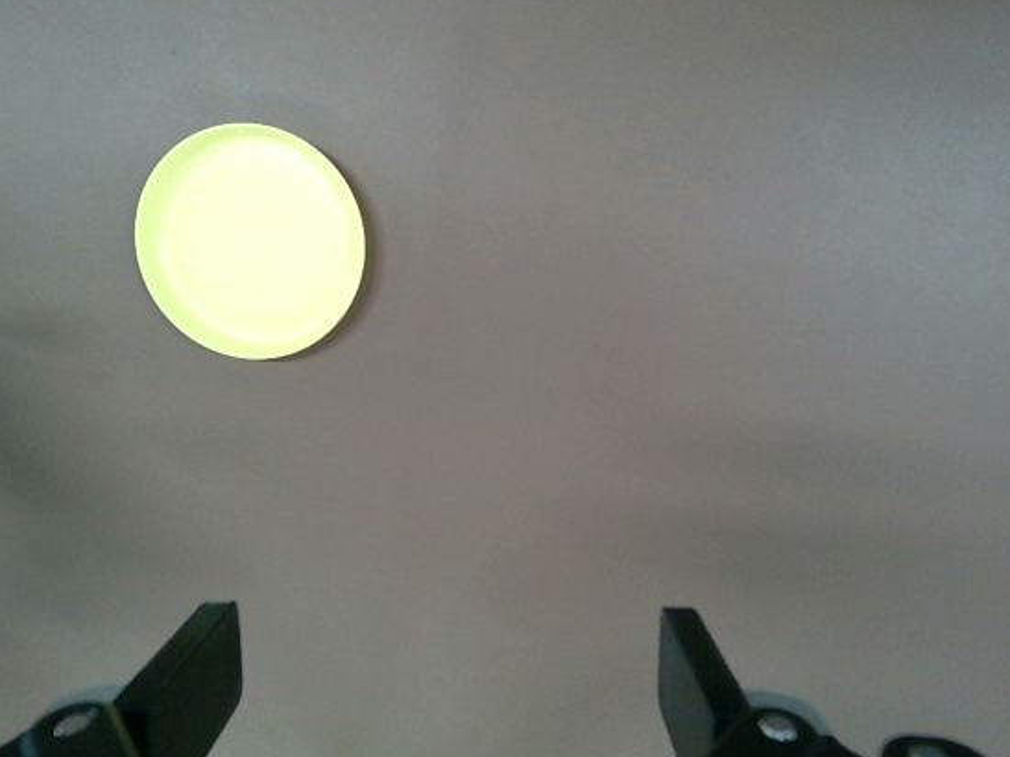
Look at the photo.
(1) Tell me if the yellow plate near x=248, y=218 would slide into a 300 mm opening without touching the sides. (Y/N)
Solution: Y
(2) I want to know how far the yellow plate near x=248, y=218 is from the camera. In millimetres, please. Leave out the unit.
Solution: 576
